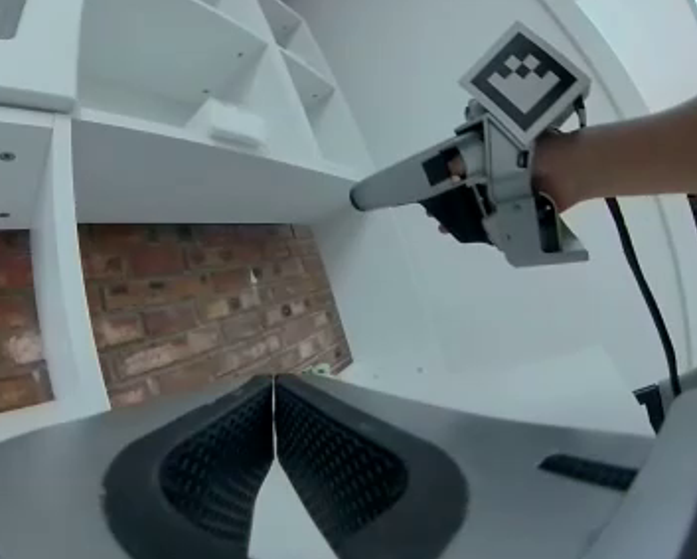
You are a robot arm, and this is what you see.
Which is further into the scene, pixel (x=455, y=121) or pixel (x=8, y=338)? pixel (x=455, y=121)
Compared to pixel (x=275, y=50), how much farther from the lens is pixel (x=437, y=334)? approx. 27.1 cm
Depth reading at pixel (x=180, y=12)? approx. 32.4 cm
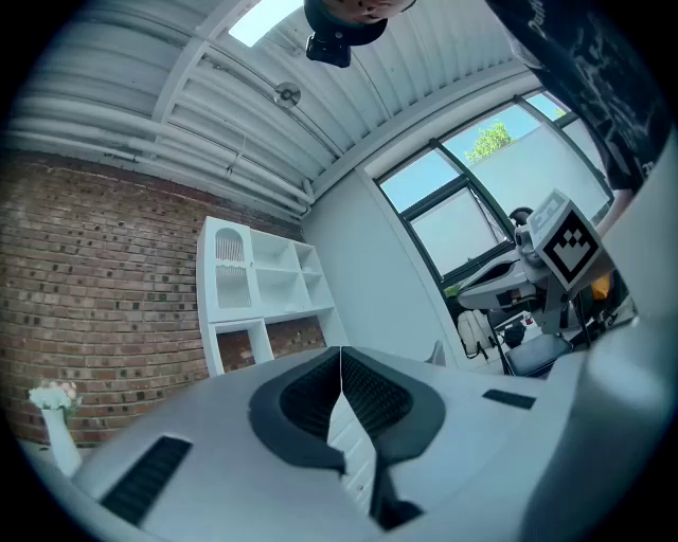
Which is further into the scene, pixel (x=474, y=176) or pixel (x=343, y=174)? pixel (x=343, y=174)
Depth reading at pixel (x=279, y=239)? approx. 127.1 cm
